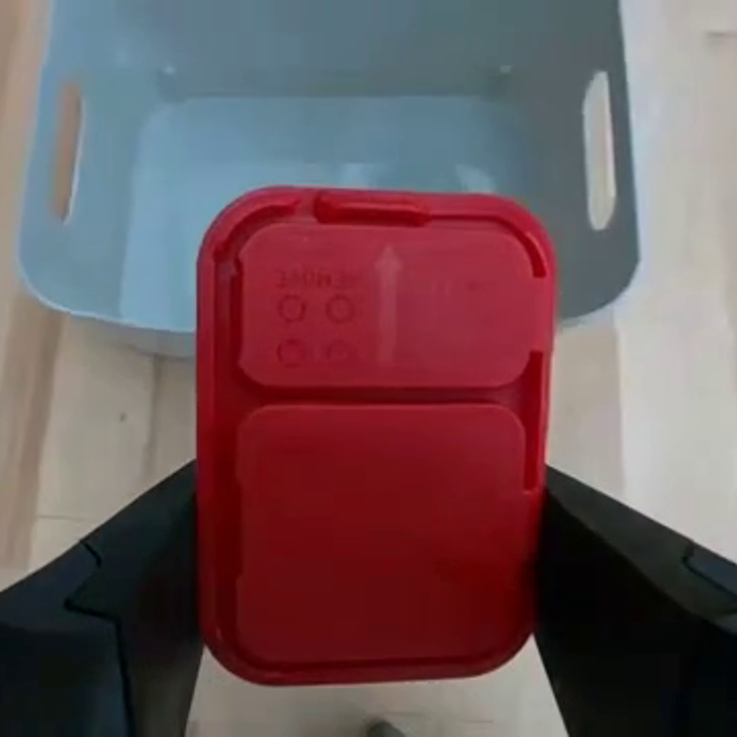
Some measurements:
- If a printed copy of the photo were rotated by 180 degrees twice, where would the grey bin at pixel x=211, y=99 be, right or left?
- left
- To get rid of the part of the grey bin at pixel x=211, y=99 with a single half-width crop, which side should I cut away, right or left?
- left
